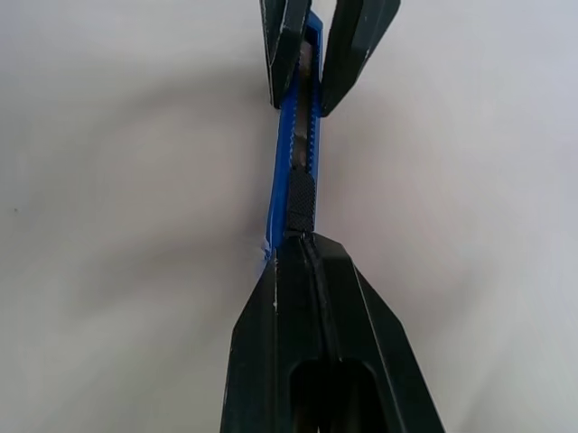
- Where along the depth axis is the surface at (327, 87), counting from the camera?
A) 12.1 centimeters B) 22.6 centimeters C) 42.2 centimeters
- A
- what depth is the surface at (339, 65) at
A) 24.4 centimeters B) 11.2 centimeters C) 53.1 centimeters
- B
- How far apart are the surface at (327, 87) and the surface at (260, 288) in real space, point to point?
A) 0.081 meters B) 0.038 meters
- A
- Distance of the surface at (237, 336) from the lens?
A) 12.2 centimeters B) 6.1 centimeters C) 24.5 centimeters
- B
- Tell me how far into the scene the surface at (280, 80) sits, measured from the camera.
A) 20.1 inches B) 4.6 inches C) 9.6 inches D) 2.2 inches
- B
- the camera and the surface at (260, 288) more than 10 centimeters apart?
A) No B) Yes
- A
